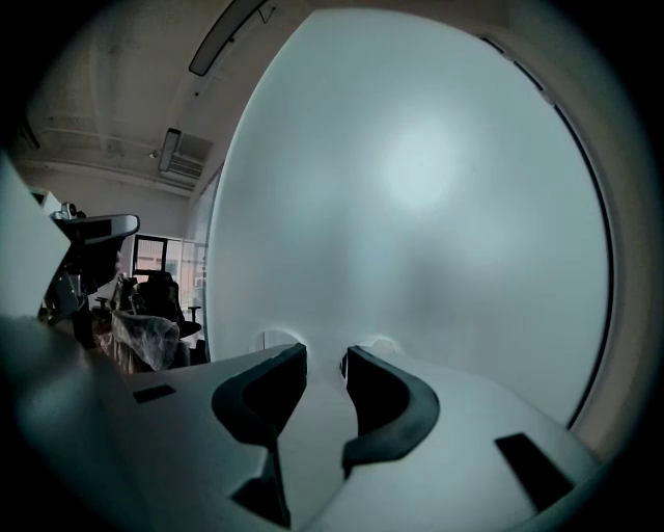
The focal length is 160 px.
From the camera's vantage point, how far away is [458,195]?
0.472ft

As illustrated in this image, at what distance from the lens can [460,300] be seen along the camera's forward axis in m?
0.14

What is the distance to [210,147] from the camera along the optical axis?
2.35 m

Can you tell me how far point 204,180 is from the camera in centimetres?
201.8

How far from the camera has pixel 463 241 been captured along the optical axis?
142mm

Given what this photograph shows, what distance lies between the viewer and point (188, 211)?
2.65 m

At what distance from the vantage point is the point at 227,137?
1.63 m

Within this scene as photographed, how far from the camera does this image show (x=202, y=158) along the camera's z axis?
8.238 feet
